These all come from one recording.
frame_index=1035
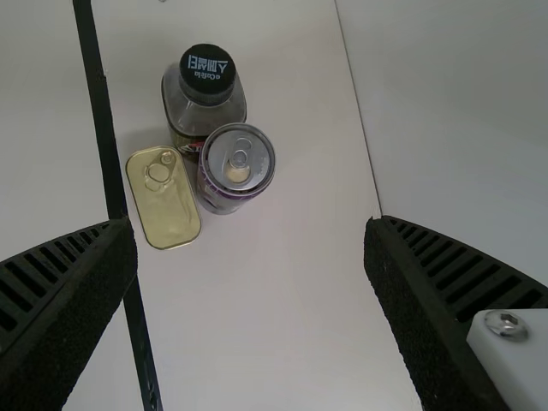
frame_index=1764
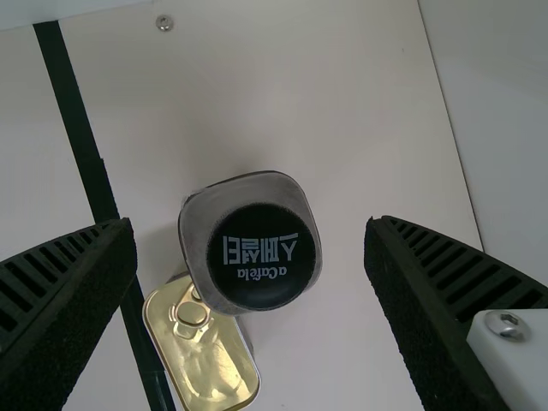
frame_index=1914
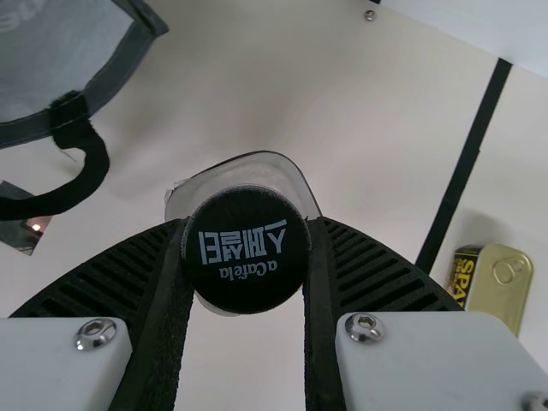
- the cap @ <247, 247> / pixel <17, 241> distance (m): 0.38
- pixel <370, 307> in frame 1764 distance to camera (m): 0.30
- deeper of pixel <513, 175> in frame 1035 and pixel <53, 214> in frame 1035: pixel <53, 214> in frame 1035
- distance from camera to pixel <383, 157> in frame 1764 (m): 0.30
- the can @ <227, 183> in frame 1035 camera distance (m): 0.24
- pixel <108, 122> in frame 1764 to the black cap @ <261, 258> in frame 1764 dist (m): 0.22
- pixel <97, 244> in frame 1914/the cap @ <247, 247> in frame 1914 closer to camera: cap @ <247, 247> in frame 1914
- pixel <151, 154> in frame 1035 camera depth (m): 0.33
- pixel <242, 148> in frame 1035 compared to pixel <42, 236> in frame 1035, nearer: pixel <242, 148> in frame 1035
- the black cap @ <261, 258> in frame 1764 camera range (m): 0.12
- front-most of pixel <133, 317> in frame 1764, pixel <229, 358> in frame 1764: pixel <229, 358> in frame 1764
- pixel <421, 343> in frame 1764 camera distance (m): 0.07
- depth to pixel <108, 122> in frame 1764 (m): 0.27
